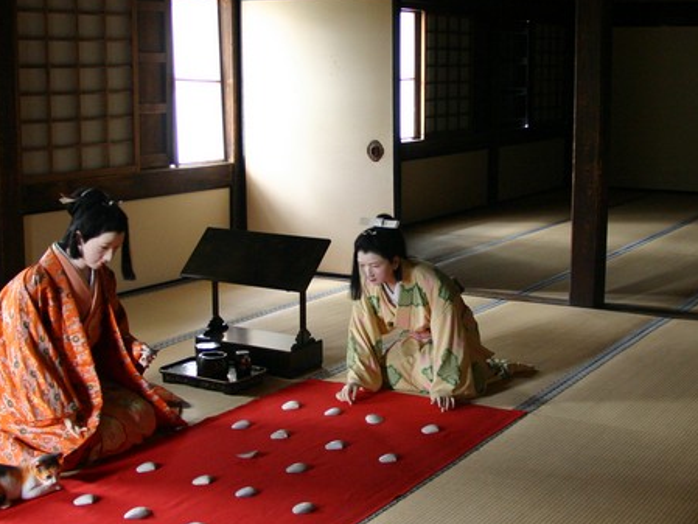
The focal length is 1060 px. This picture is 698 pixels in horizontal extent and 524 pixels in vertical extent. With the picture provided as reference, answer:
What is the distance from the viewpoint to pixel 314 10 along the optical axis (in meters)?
6.63

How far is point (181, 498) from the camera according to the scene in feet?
10.9

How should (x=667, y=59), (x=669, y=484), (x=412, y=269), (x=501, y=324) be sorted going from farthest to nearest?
(x=667, y=59) → (x=501, y=324) → (x=412, y=269) → (x=669, y=484)

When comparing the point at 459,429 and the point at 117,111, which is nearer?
the point at 459,429

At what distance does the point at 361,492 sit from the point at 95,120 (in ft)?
11.4

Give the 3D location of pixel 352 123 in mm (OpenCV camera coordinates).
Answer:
(20, -867, 6613)

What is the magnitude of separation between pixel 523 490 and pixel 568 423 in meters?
0.68

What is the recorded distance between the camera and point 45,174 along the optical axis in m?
5.78

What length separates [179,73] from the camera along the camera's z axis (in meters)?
6.70

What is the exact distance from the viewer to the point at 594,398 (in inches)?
169

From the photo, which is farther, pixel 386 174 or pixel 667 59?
pixel 667 59

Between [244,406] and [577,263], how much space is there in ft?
8.01

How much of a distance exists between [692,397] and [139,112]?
365 cm

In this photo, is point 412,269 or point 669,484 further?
point 412,269

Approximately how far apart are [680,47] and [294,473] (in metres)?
8.73

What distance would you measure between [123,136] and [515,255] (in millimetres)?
2888

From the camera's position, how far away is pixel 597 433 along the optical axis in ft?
12.8

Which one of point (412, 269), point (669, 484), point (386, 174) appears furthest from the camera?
point (386, 174)

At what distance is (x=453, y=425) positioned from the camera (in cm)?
399

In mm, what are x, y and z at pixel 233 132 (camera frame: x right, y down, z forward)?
(-762, -857, 7016)

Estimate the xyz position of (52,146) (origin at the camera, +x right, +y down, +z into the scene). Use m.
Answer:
(-1.62, -0.63, 5.80)

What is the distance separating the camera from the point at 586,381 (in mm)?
4527

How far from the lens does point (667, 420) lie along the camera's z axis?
4.03m
